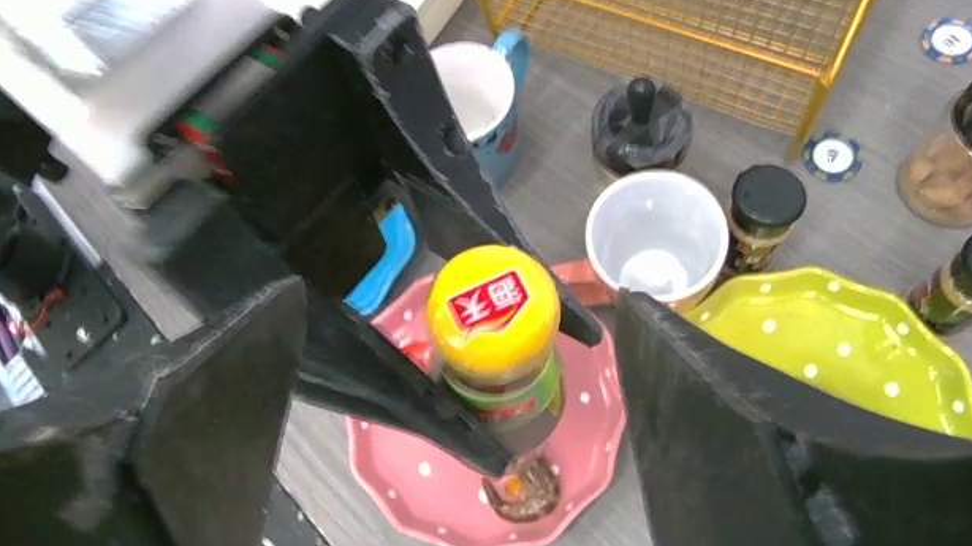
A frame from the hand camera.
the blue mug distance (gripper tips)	362 mm
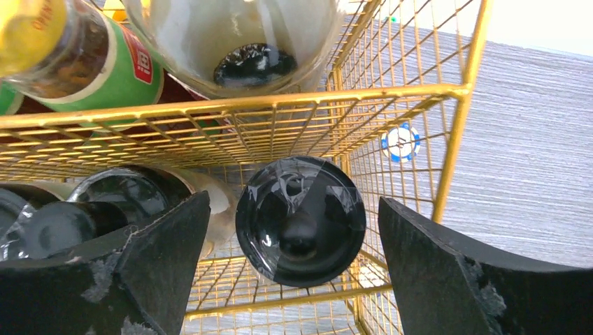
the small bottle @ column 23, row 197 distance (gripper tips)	121 mm
